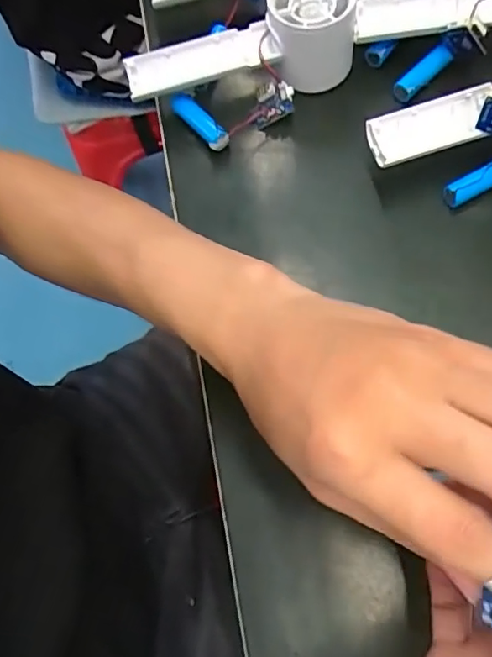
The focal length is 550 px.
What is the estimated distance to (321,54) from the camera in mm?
365

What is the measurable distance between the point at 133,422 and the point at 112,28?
0.517m

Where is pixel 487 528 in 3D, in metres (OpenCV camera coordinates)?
(0.069, 0.058, 0.152)

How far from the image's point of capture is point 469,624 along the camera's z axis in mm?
213

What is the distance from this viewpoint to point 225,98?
0.417 metres

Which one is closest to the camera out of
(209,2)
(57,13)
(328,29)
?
(328,29)

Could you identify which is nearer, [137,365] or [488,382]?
[488,382]

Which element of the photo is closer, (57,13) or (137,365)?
(137,365)

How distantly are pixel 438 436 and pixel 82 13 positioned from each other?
0.727m

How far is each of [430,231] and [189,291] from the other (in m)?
0.200

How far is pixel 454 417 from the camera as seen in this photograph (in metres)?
0.152

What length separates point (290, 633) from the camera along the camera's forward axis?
272mm

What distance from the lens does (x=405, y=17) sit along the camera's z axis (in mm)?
390

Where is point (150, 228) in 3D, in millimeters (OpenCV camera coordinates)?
(-47, -50, 277)

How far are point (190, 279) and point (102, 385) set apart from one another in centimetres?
30.4

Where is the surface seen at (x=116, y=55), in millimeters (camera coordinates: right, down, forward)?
(-169, -357, 736)

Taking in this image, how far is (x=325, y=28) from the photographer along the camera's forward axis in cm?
34.6

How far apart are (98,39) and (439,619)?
0.744 m

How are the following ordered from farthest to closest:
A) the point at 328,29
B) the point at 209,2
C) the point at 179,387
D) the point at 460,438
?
1. the point at 179,387
2. the point at 209,2
3. the point at 328,29
4. the point at 460,438

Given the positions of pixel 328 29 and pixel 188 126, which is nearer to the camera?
pixel 328 29

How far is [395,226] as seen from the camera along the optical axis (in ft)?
1.234

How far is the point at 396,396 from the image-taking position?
0.157 meters

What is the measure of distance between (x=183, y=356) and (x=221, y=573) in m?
0.204
